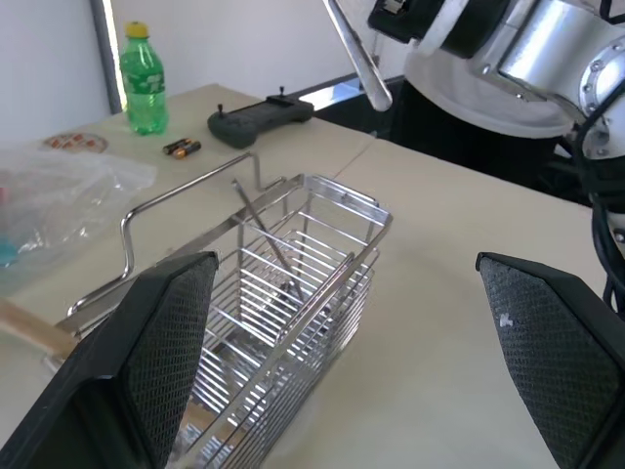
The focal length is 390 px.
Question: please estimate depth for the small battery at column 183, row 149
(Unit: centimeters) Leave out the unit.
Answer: 58

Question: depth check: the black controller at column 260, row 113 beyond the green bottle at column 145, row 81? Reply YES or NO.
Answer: YES

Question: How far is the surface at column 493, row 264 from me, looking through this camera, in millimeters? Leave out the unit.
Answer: 94

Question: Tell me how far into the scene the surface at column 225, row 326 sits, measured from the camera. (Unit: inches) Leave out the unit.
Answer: 13

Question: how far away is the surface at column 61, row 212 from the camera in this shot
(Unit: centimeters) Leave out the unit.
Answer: 38

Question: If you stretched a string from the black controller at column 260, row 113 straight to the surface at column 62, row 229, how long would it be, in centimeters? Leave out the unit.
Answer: 39

